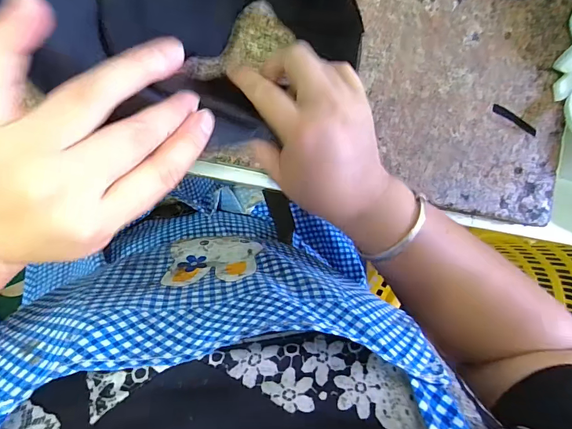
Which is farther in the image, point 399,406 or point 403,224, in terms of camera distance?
point 403,224

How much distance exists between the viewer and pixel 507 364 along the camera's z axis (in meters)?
0.266

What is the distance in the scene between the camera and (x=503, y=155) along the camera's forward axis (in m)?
0.393

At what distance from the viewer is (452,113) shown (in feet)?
1.241

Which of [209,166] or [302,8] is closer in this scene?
[302,8]

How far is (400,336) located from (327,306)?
45 mm

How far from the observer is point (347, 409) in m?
0.169

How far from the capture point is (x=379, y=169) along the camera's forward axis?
0.858 ft

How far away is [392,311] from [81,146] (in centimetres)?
19.4

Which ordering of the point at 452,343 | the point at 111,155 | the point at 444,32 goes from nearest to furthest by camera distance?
1. the point at 111,155
2. the point at 452,343
3. the point at 444,32

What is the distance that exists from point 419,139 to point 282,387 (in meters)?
0.285

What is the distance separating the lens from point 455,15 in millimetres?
377

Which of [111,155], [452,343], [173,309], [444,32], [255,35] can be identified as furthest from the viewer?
[444,32]

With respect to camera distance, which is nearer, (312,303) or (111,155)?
(111,155)

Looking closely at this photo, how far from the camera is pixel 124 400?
0.518 feet

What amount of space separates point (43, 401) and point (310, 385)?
117mm

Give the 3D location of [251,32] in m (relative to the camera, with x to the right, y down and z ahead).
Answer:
(-0.031, -0.162, 0.330)

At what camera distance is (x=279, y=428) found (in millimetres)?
156

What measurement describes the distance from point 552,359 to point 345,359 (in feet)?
0.549

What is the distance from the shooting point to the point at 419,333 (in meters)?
0.221

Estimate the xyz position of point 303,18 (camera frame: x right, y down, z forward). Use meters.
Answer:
(0.014, -0.161, 0.306)

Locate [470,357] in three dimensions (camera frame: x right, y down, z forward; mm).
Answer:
(137, 107, 281)

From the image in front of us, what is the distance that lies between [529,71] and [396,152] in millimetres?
178
